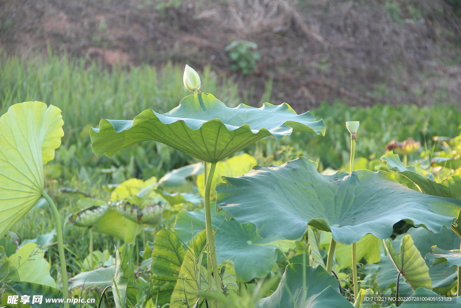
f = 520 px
- Tell me the distance from the camera to the large green lotus leaf seen at (204, 128). I need it in cm. Just the number.
= 92.4
- Tell me the distance from the camera to the yellow-green leaf seen at (410, 264). I need it in cm. Just the number.
= 108.6
- Tell me the distance from the camera to the lotus stem seen at (354, 245). I need it in cm. Just the number.
= 108.6
- In the real world, how long is the large green lotus leaf seen at (204, 128) in cm? Just the number.
= 44.1
